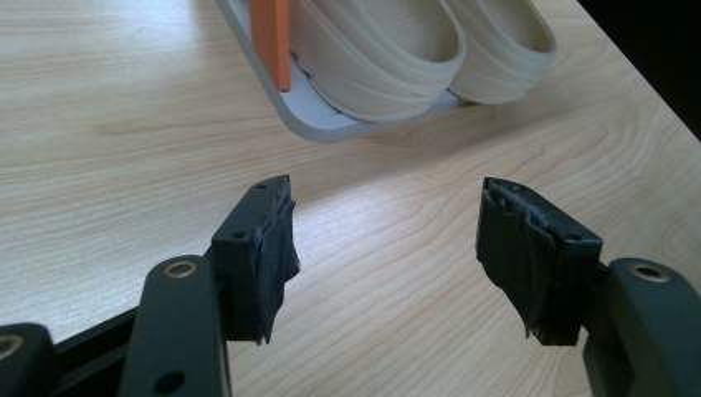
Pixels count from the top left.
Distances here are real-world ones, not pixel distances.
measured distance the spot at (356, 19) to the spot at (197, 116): 3.8 inches
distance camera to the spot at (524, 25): 10.8 inches
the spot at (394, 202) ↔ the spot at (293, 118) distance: 3.0 inches
